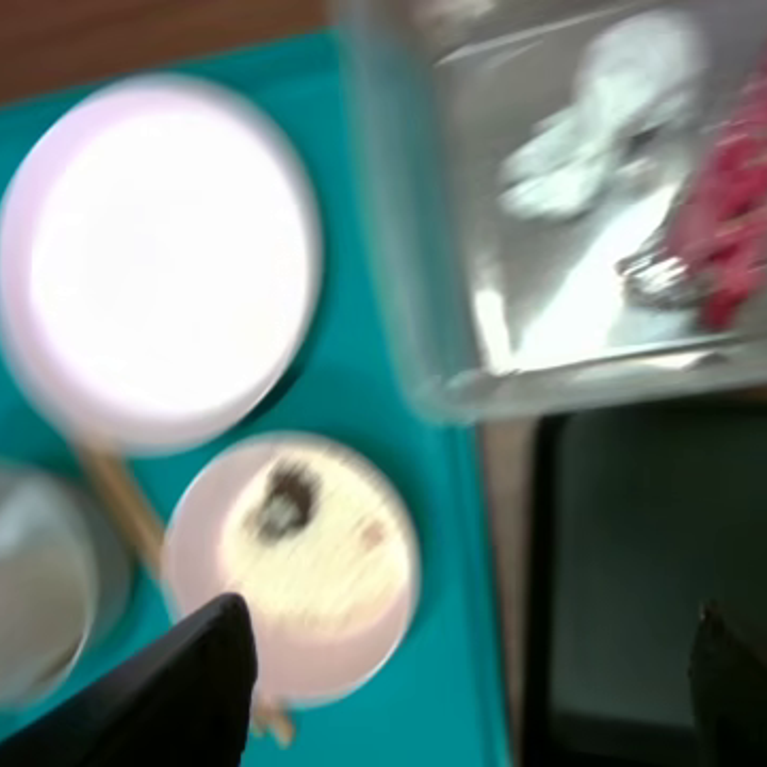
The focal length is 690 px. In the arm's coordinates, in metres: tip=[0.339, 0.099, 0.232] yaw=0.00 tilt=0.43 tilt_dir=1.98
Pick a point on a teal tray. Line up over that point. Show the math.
Teal tray: pixel (425, 721)
Where the gripper would land: (562, 436)
Offset right in the picture ≈ -0.068 m
Offset up in the picture ≈ -0.148 m
Picture right, in the arm's axes = (cos(yaw), sin(yaw)) = (cos(0.00), sin(0.00)) = (1.000, 0.000)
Picture up, in the arm's axes = (-sin(yaw), cos(yaw)) = (0.000, 1.000)
Move = offset right · picture right + offset up · picture up = -0.068 · (1.000, 0.000) + (-0.148) · (0.000, 1.000) = (-0.068, -0.148) m
Target = tip + move = (0.339, 0.099) + (-0.068, -0.148) = (0.271, -0.049) m
Distance to move = √((-0.068)² + (-0.148)²) = 0.163 m
Lined up to begin with (within 0.02 m)? 0.163 ≥ 0.02, so no
